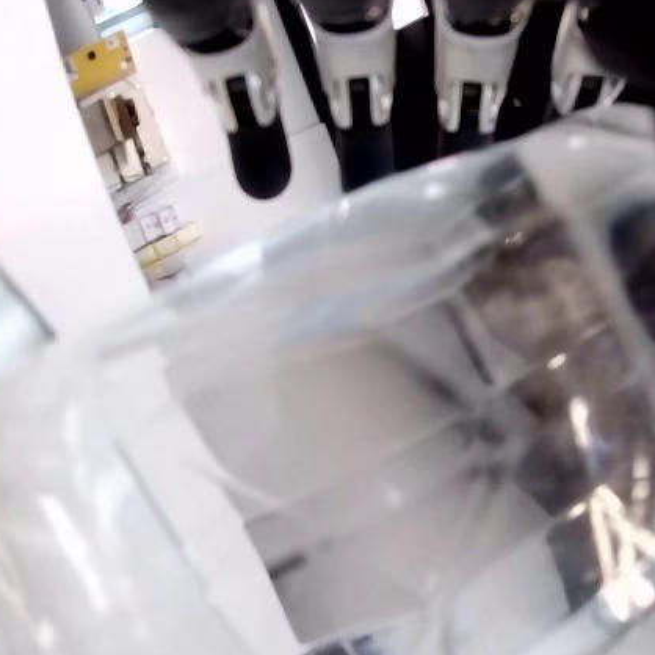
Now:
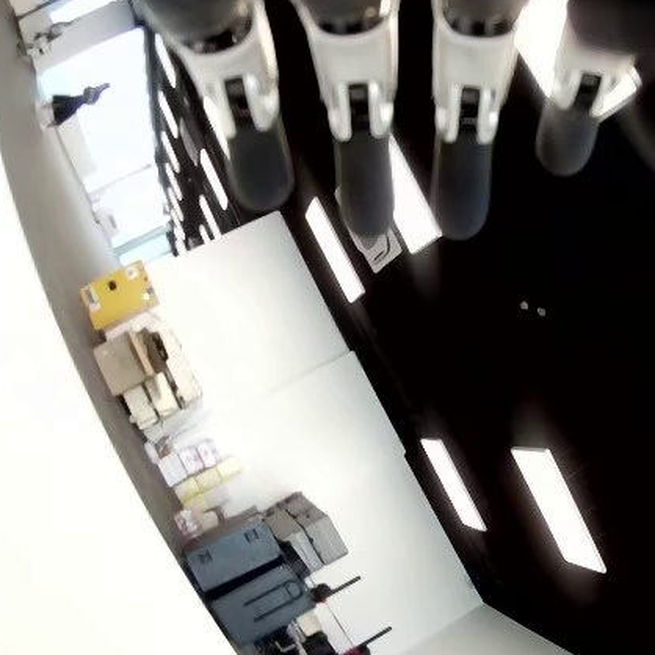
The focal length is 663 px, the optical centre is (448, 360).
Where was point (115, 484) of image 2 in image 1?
[81, 168]
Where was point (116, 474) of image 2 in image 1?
[84, 158]
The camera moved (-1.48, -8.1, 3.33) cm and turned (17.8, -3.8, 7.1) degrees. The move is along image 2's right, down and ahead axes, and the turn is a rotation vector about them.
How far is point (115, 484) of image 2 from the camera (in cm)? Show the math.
In image 1: (81, 168)
Lens distortion: too large to triangulate
Depth ≈ 51.7 cm
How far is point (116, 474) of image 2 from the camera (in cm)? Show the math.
In image 1: (84, 158)
Lens distortion: too large to triangulate
Depth ≈ 52.3 cm
